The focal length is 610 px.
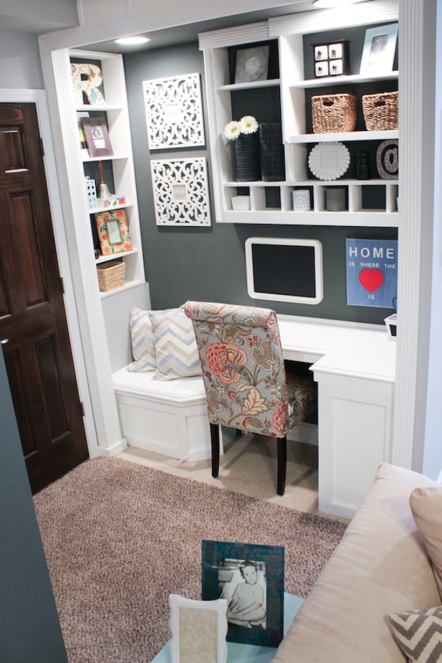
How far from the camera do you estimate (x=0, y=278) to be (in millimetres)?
3064

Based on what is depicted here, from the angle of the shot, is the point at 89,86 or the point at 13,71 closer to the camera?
the point at 13,71

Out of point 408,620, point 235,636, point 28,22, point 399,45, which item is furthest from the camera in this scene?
point 28,22

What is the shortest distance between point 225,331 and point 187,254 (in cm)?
116

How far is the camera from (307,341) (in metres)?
3.26

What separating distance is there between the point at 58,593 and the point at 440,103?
8.31ft

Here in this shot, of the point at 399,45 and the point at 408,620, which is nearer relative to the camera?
the point at 408,620

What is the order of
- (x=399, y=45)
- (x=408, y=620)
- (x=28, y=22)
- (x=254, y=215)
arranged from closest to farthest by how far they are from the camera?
(x=408, y=620) < (x=399, y=45) < (x=28, y=22) < (x=254, y=215)

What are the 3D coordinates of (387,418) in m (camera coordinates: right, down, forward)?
(0.74, 0.39, 2.71)

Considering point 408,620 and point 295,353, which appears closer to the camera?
point 408,620

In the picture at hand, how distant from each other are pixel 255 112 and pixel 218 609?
2.67 m

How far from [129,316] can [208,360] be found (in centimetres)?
111

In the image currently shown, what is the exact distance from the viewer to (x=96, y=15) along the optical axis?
2.95 metres

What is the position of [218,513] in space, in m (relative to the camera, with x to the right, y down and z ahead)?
(-0.01, 0.91, 3.06)

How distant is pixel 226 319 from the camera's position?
9.34 ft

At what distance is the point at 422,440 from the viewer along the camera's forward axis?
8.64 feet

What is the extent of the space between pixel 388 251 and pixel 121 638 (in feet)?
7.16

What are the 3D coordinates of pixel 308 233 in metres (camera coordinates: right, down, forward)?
(0.49, -0.55, 3.44)

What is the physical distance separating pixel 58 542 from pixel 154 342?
4.42ft

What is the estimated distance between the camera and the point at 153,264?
161 inches

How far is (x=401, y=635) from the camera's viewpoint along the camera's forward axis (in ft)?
4.50

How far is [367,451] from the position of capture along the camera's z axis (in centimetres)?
282

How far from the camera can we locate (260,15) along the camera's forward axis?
2885 mm
